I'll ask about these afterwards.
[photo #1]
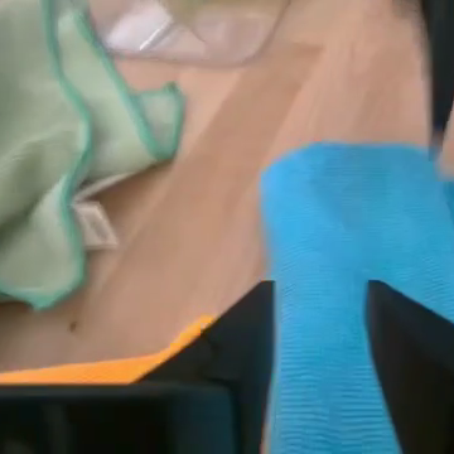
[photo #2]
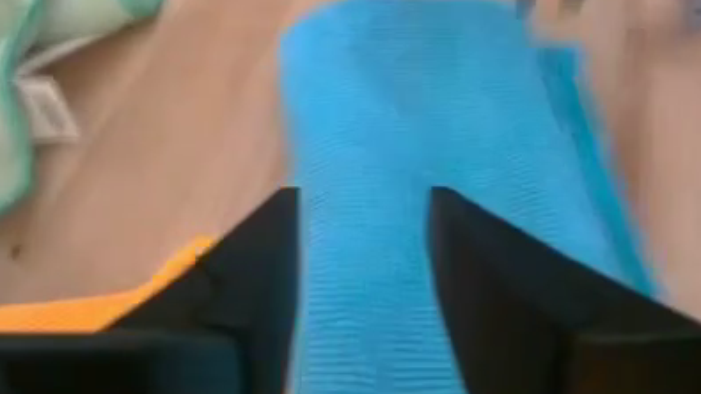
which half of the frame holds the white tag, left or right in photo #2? left
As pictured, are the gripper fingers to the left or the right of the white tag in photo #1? right
